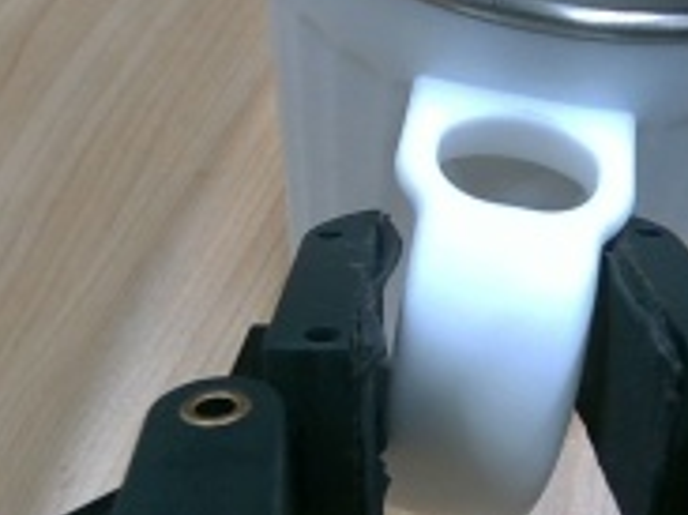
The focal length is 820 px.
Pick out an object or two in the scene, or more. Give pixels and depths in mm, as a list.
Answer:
- mug handle [498,317]: 83 mm

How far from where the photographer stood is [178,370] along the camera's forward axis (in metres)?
0.178

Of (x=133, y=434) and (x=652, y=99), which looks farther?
(x=133, y=434)

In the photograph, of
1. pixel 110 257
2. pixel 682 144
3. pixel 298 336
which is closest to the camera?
pixel 298 336

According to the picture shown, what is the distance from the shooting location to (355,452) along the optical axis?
0.253ft

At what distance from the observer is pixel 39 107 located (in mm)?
228

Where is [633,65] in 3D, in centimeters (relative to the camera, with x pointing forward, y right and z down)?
(8.9, 3.2, -2.1)

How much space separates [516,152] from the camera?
0.098 metres

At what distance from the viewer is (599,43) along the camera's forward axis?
8.8 cm

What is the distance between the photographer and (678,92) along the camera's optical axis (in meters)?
0.092

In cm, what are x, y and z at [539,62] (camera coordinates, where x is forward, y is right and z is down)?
(9.1, 2.2, -2.2)

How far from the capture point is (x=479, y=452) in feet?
0.287

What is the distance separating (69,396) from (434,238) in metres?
0.115

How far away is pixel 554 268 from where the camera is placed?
0.084m

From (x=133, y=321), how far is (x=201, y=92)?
7.7cm

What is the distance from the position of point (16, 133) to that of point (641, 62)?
0.580 ft

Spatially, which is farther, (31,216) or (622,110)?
(31,216)

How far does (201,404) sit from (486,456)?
0.033 metres
